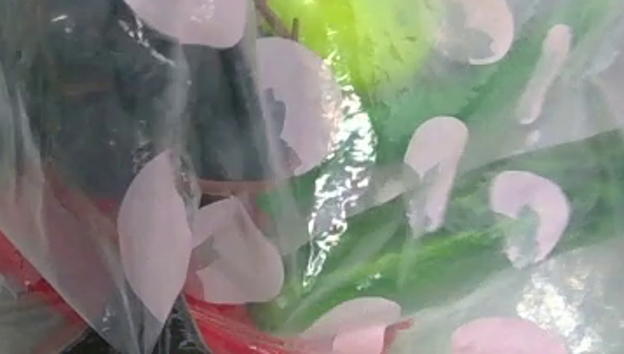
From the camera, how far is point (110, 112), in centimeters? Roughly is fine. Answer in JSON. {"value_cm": 11}
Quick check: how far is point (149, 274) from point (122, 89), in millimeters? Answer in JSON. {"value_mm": 28}
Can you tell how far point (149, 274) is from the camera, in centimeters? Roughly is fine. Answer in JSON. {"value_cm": 11}
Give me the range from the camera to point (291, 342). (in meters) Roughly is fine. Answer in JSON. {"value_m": 0.16}
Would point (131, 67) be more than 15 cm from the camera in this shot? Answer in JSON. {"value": false}
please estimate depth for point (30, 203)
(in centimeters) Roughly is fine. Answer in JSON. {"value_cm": 11}
